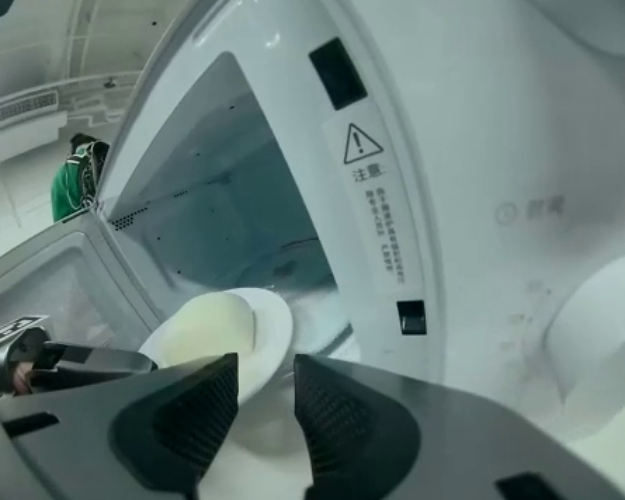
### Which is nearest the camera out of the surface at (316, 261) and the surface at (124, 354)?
The surface at (124, 354).

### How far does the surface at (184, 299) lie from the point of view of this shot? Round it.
28 cm.

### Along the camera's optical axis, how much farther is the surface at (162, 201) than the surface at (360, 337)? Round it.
16 cm.

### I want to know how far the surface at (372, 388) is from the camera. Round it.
7 cm.

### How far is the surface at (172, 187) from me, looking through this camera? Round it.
27 cm.

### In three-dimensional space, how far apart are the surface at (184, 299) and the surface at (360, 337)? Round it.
28 cm.

